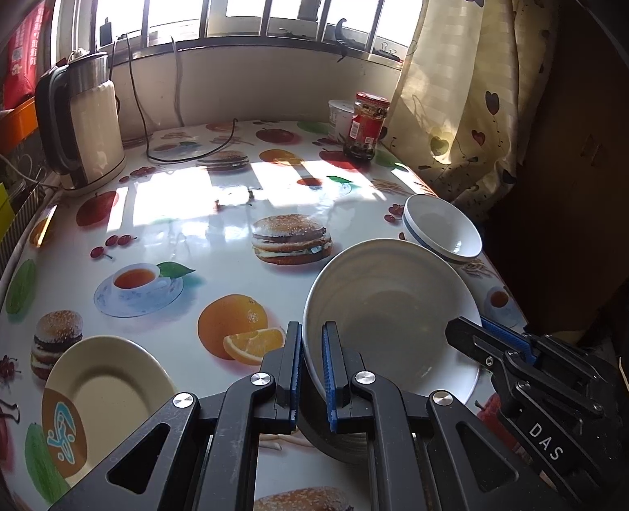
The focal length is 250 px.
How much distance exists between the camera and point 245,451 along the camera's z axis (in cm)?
4.5

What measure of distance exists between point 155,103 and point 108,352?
567 mm

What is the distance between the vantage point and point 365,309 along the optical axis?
0.154 metres

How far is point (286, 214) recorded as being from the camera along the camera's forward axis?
321mm

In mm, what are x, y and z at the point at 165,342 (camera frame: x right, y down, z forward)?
(-132, 76, 183)

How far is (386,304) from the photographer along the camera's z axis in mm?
158

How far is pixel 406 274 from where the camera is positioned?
0.158 metres

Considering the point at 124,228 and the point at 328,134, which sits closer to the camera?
the point at 124,228

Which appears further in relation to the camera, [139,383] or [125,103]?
[125,103]

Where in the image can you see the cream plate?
(106, 395)

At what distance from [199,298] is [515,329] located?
1.319ft

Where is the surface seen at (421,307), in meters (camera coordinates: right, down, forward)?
(0.073, 0.035, 0.157)

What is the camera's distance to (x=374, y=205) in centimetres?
37.4

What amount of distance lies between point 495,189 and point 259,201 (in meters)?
0.604

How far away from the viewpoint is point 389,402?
64mm

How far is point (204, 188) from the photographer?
331 mm

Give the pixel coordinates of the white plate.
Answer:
(388, 306)

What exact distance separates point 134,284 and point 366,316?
0.228m

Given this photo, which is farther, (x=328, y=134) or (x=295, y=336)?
(x=328, y=134)
